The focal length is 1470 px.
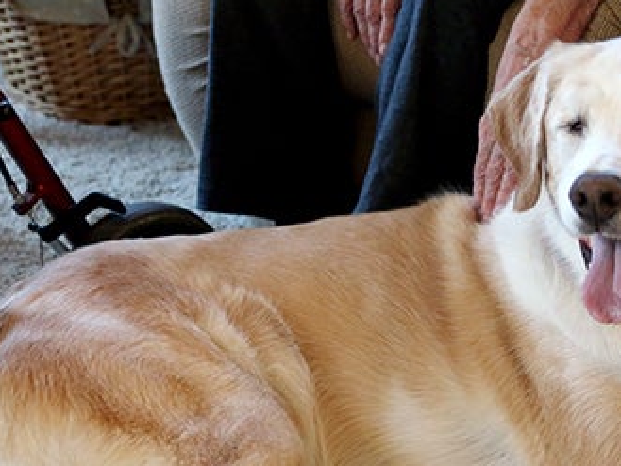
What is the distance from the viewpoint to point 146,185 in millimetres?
2883

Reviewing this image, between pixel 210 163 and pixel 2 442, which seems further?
pixel 210 163

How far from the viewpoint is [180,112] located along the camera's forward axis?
251 centimetres

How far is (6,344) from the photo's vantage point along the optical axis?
1.58 m

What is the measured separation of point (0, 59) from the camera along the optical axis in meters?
3.36

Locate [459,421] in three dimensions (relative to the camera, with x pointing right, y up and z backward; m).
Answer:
(0.17, -0.21, -1.65)

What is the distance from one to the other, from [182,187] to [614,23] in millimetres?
1224

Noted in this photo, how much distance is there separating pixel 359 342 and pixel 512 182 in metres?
0.27

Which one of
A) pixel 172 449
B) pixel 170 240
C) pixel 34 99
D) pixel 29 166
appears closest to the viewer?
pixel 172 449

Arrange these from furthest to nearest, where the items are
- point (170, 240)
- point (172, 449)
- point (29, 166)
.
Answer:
point (29, 166) → point (170, 240) → point (172, 449)

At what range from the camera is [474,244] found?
174 centimetres

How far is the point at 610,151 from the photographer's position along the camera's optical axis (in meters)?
1.45

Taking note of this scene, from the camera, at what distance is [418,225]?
180 cm

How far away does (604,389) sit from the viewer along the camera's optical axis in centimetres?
156

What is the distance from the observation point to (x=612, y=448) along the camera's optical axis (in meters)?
1.53

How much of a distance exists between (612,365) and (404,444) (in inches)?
10.1

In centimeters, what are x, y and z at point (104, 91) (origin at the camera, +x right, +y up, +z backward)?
(-45, 31, -326)

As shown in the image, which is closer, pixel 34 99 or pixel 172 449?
pixel 172 449

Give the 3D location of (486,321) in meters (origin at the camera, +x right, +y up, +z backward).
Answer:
(0.20, -0.10, -1.67)

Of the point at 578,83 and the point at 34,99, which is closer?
the point at 578,83

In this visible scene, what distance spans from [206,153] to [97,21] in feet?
3.18

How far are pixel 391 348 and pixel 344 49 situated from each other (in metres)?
0.67

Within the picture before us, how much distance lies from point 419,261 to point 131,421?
0.43 metres
